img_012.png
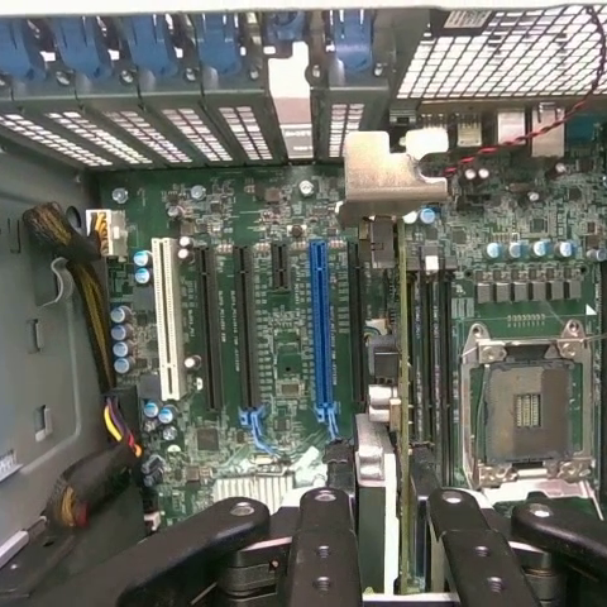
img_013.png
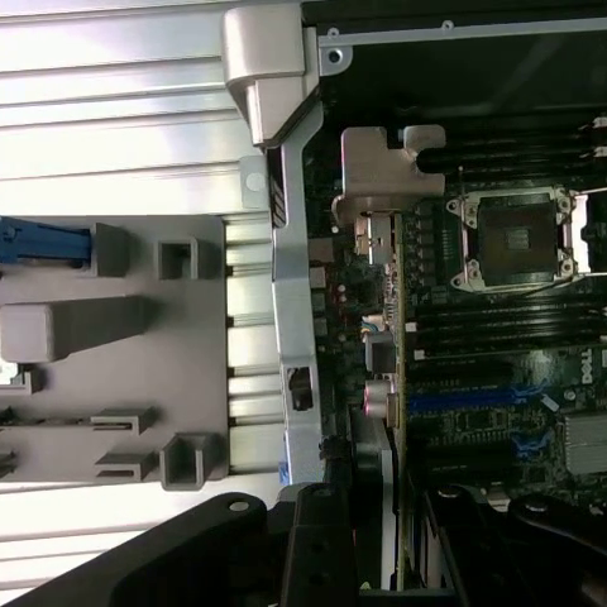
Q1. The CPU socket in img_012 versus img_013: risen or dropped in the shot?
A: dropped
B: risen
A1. A: dropped

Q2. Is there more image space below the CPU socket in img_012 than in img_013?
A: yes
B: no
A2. B: no

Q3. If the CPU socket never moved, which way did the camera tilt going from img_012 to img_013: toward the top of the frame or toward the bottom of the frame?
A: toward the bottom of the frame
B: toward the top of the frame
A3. A: toward the bottom of the frame

